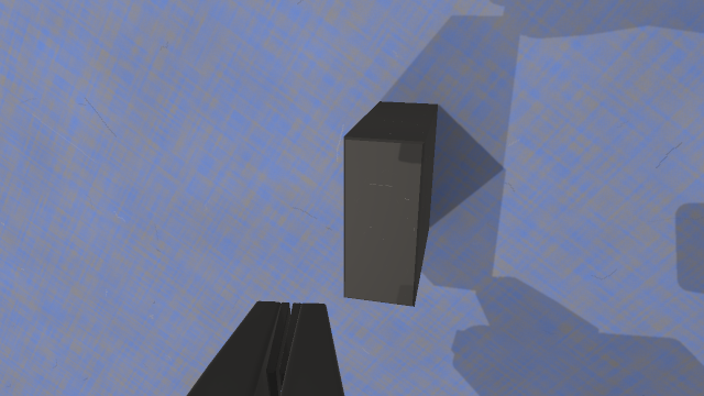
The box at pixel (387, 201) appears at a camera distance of 0.171 meters.
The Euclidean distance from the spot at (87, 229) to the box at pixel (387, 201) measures 0.224 meters.
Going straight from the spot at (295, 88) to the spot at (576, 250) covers 0.161 meters.
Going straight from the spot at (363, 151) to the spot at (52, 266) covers 0.264 meters.
